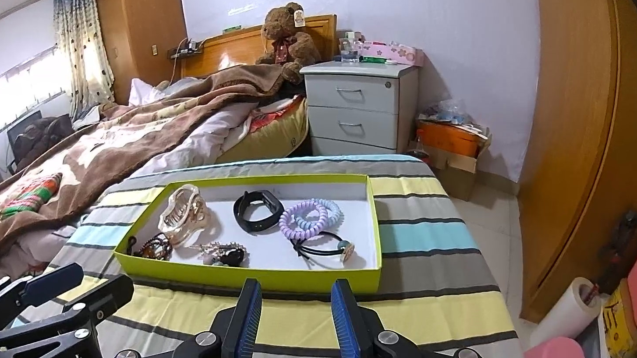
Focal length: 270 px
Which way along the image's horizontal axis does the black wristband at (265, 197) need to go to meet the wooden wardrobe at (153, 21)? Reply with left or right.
left
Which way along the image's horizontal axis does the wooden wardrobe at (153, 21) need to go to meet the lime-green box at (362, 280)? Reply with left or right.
right
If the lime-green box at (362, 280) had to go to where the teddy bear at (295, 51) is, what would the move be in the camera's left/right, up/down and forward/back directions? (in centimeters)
5.2 left, 79.5 up, 81.8 forward
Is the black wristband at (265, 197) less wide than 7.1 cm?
Yes.
